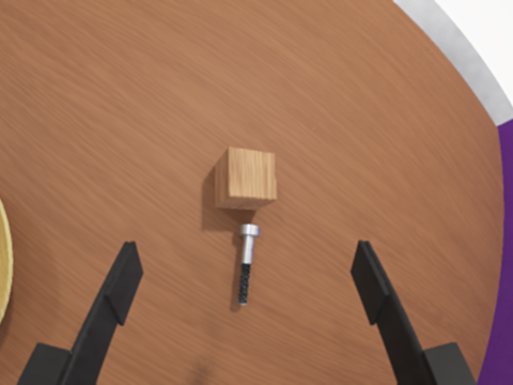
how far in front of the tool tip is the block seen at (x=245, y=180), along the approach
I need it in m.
about 0.102 meters
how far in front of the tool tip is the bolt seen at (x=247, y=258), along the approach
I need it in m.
about 0.083 meters
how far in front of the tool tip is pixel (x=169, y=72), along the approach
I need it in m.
about 0.193 meters
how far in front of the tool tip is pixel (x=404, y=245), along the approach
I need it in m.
about 0.162 meters
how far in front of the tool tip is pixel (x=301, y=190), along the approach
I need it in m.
about 0.157 meters
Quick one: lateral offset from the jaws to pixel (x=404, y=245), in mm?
203 millimeters to the right
